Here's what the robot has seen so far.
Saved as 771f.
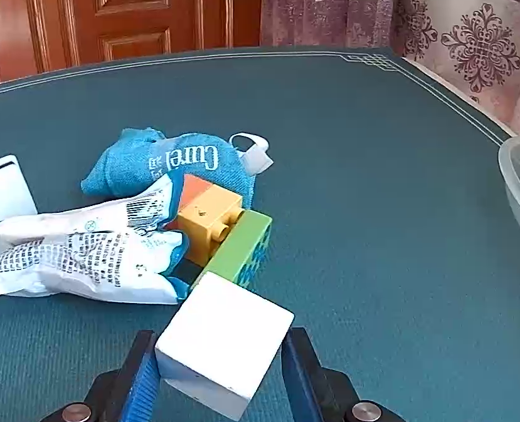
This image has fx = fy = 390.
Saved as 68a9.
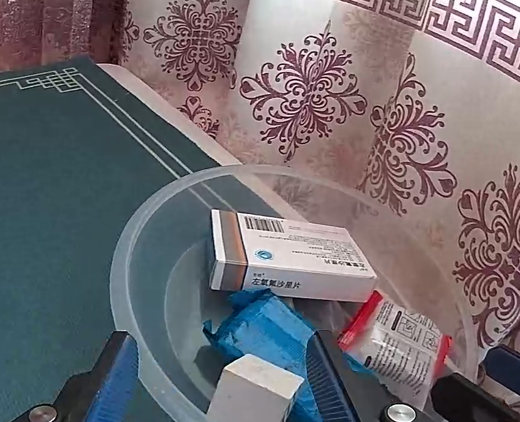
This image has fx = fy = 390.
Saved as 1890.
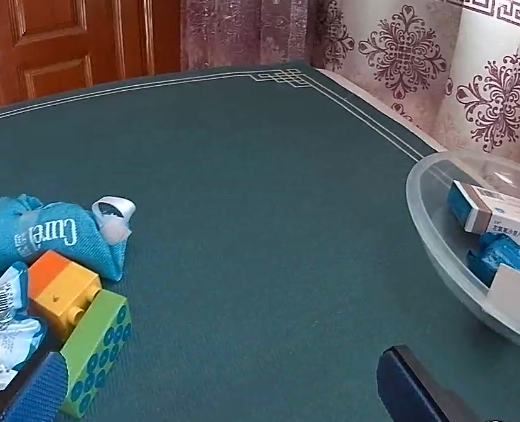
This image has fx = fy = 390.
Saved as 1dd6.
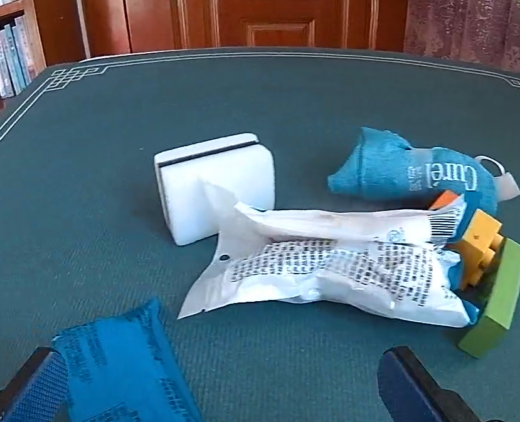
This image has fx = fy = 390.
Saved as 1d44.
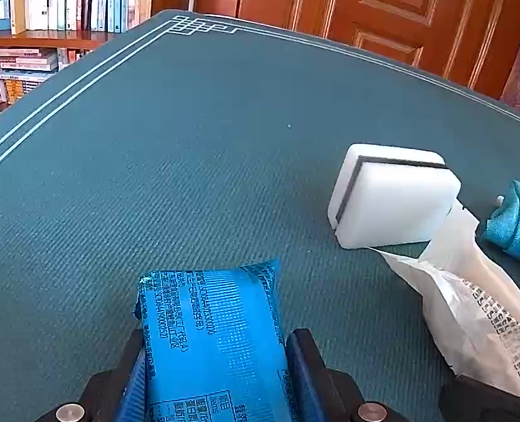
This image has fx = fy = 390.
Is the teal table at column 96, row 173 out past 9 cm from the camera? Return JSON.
{"estimate": true}
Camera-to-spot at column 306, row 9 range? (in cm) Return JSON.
{"estimate_cm": 86.3}
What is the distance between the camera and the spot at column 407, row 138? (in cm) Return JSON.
{"estimate_cm": 29.6}
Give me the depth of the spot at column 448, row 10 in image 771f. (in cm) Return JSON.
{"estimate_cm": 47.7}
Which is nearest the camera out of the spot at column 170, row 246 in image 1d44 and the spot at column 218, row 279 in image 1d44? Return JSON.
{"estimate": "spot at column 218, row 279 in image 1d44"}
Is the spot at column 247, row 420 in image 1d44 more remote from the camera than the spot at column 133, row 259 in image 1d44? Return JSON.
{"estimate": false}
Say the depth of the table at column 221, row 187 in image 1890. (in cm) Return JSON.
{"estimate_cm": 30.6}
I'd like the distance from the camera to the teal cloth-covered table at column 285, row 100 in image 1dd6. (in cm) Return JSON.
{"estimate_cm": 35.5}
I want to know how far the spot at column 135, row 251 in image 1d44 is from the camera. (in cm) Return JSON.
{"estimate_cm": 16.8}
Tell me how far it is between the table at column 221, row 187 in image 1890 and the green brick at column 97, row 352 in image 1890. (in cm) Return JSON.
{"estimate_cm": 17.8}
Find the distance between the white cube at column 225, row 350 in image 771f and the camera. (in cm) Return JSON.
{"estimate_cm": 9.8}
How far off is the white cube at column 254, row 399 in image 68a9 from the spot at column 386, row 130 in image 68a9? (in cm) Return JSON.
{"estimate_cm": 23.1}
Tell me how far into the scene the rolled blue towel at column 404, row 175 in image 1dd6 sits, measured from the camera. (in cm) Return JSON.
{"estimate_cm": 21.0}
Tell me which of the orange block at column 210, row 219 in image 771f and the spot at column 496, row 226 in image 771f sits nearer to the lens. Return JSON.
{"estimate": "orange block at column 210, row 219 in image 771f"}
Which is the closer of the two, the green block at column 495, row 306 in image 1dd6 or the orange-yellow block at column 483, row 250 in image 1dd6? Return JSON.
{"estimate": "green block"}
